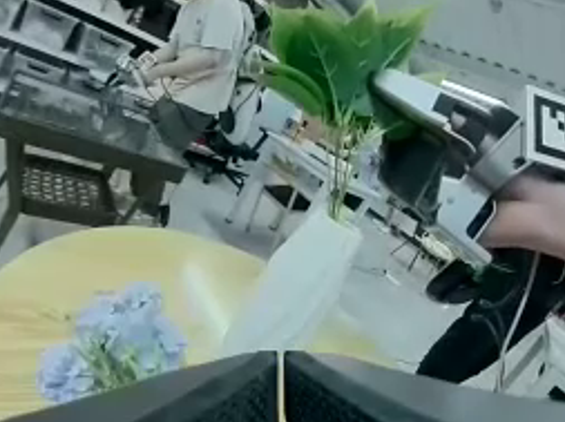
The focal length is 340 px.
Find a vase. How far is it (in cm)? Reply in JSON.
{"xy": [309, 282], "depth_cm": 26.5}
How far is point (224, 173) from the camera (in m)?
3.581
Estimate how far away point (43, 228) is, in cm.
146.7
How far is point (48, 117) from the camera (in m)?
0.901
